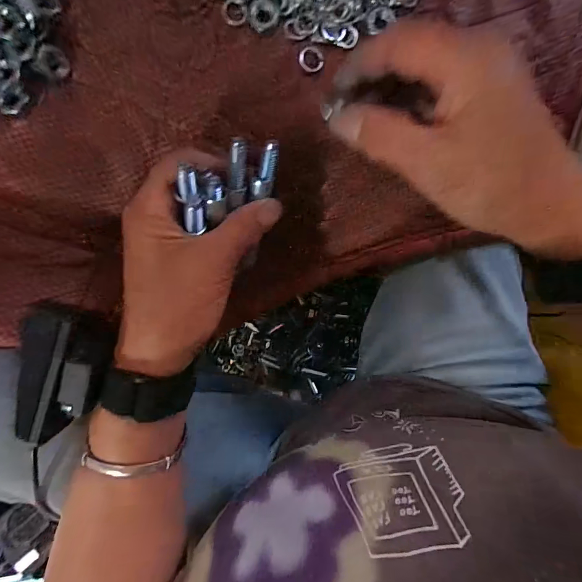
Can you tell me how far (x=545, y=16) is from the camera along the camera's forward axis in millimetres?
225

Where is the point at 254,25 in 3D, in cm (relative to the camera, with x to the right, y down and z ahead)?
(-2.1, -15.4, 21.6)

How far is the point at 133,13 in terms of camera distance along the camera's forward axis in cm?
21.2

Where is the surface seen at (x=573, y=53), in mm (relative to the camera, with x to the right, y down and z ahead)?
(182, -153, 230)

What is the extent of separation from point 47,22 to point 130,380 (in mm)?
197

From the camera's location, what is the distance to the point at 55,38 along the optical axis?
0.209 m

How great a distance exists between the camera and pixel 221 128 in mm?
220

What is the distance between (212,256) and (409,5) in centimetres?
19.1

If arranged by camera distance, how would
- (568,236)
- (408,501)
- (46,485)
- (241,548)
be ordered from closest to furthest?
(568,236), (408,501), (241,548), (46,485)

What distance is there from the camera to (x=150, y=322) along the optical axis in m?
0.195

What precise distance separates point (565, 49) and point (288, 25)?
0.178m

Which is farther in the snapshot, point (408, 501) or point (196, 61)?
point (196, 61)

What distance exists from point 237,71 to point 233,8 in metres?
0.034

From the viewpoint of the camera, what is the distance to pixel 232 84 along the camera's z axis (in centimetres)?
21.9

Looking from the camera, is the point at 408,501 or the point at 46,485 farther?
the point at 46,485

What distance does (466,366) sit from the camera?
324 millimetres

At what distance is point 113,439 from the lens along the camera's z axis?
207mm

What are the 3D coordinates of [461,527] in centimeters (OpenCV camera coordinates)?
(8.1, 11.2, 17.0)

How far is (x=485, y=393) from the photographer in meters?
0.315

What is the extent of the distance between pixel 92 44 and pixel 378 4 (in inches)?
6.51

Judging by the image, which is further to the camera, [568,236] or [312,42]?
[312,42]

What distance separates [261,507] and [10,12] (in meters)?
0.302

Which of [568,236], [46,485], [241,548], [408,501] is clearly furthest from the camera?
[46,485]
